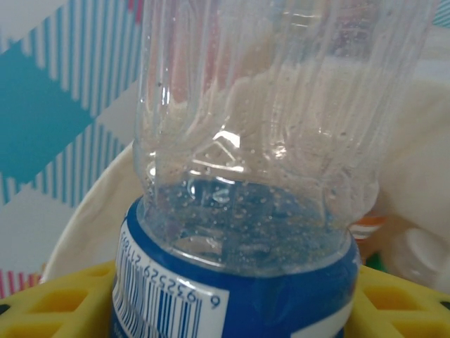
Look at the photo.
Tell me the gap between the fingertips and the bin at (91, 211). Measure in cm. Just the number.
10.7
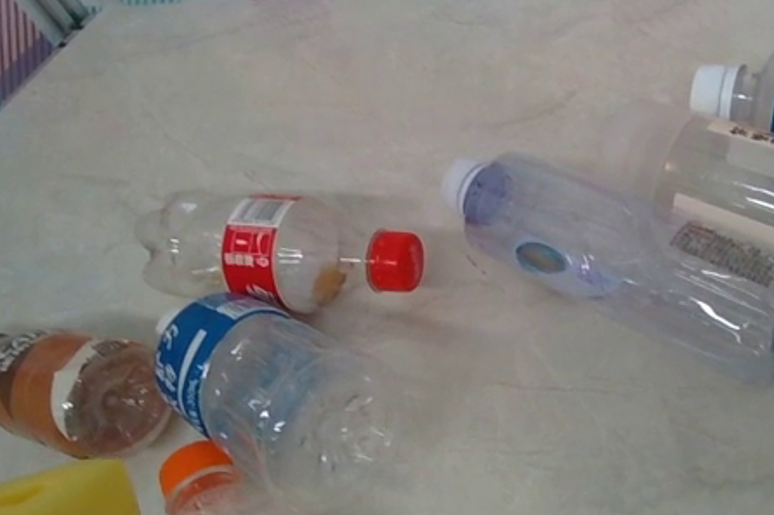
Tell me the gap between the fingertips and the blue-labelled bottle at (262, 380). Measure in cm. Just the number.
19.3
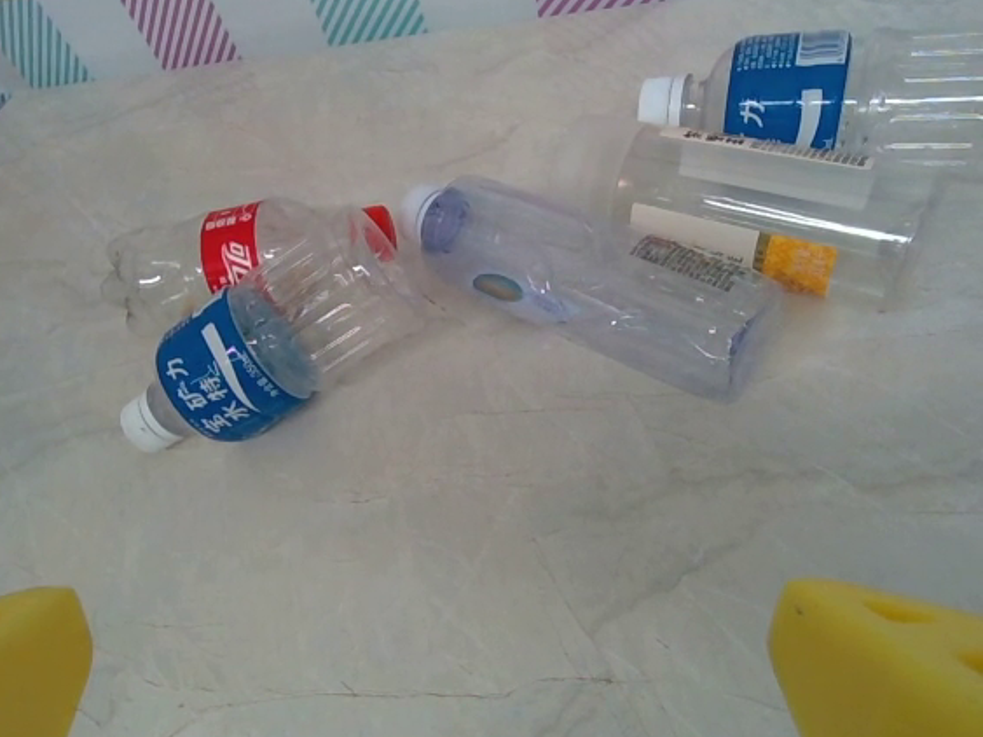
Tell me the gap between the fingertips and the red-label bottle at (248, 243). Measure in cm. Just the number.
27.9
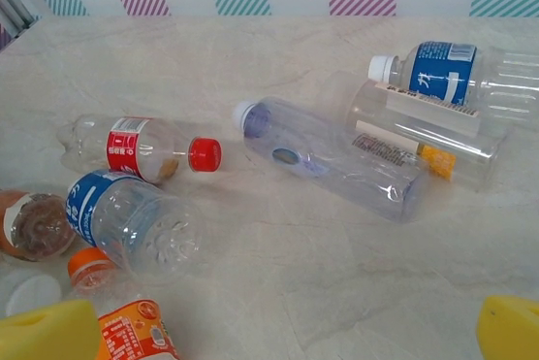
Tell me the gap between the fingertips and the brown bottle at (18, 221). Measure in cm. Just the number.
28.9
